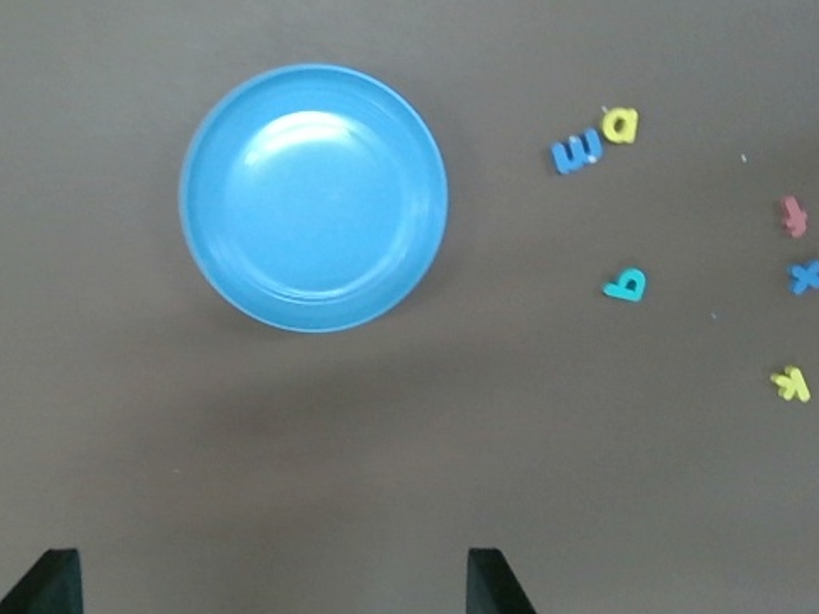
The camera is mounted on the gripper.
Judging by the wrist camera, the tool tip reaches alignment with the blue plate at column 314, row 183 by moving up.
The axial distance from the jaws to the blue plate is 349 mm.
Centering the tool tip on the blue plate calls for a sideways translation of 7 mm to the right.
